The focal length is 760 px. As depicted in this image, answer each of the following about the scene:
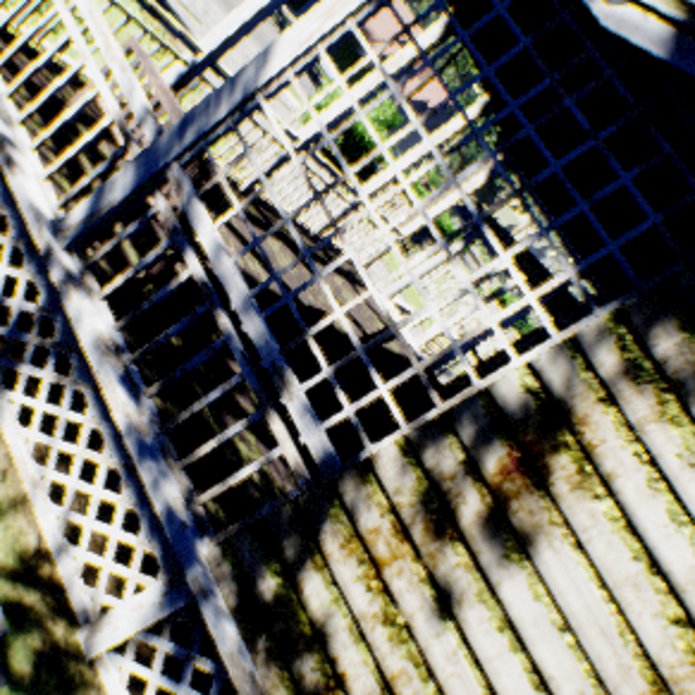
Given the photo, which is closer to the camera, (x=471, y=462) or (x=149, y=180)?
(x=471, y=462)

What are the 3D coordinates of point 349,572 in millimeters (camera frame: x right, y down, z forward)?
(0, 1252, 4188)

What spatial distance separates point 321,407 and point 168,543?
374cm

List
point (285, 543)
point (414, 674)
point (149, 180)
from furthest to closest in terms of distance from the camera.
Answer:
point (149, 180) > point (285, 543) > point (414, 674)

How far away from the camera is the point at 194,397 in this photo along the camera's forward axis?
580 cm

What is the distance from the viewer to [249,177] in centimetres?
1050

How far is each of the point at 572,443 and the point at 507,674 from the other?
1213 mm

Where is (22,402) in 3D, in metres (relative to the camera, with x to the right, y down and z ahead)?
(-2.30, 0.40, 5.22)

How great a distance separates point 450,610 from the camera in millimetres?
3983

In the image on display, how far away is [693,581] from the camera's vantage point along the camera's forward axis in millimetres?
3629

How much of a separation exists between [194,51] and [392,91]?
416cm

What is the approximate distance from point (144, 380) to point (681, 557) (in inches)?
137

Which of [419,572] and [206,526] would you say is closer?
[419,572]

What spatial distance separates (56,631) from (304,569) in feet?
5.58

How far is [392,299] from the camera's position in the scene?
1696 cm

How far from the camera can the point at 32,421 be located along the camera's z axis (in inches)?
219

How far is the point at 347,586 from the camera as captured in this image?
4.18 meters

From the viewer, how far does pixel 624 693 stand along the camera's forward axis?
3.66 metres

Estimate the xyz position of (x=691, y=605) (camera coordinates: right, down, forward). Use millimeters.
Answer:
(1585, 1210, 3620)

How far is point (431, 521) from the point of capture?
407 centimetres

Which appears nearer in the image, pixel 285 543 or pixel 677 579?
pixel 677 579

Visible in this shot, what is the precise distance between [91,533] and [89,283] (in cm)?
184

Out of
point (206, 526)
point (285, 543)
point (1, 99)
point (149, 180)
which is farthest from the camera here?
point (1, 99)
